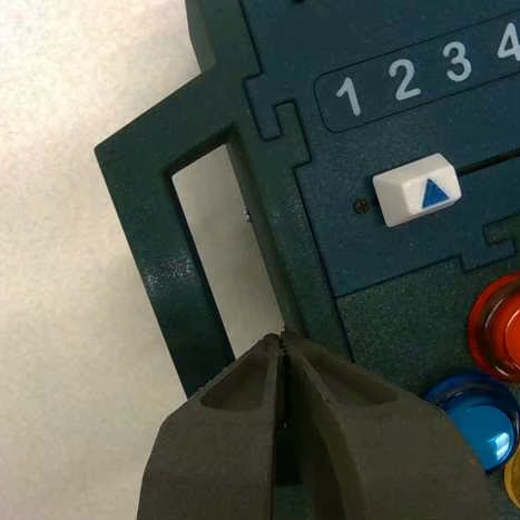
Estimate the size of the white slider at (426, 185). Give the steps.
True size ≈ 2.0 cm
Opposite edges: (378, 203), (456, 175)
Size in the image = sqrt((456 - 378)^2 + (203 - 175)^2) = 83 px
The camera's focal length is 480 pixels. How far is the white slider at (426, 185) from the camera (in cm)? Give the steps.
Distance from the camera = focal length * true size / size in the image = 480 * 2.0 / 83 = 11.6 cm
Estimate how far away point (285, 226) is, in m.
0.129
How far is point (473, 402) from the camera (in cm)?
13.3
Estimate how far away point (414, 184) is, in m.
0.119
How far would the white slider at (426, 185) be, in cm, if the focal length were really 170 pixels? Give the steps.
Distance from the camera = focal length * true size / size in the image = 170 * 2.0 / 83 = 4.1 cm
